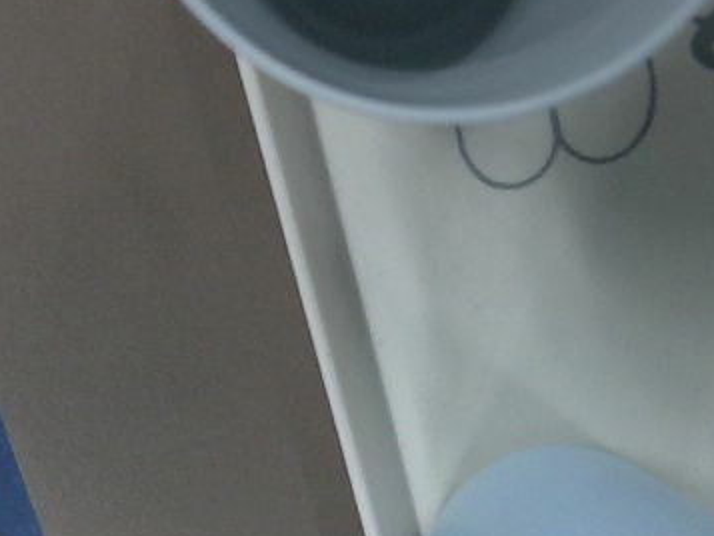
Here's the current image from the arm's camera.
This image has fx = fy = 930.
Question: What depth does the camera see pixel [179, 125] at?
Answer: 0.19 metres

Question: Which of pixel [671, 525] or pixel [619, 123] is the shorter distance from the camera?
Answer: pixel [671, 525]

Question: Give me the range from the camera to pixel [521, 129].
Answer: 0.19 metres

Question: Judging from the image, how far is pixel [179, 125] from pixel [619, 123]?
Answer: 0.09 metres

